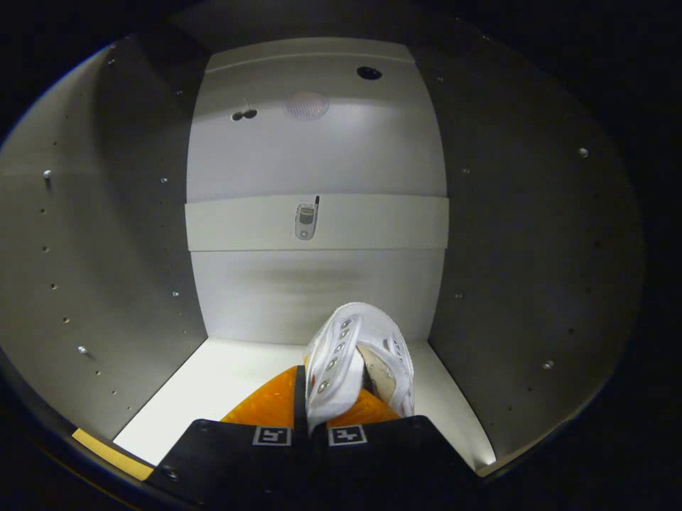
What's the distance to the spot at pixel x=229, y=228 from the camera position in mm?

267mm

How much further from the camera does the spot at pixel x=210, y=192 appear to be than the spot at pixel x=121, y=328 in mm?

124mm

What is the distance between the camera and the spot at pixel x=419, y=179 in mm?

266mm

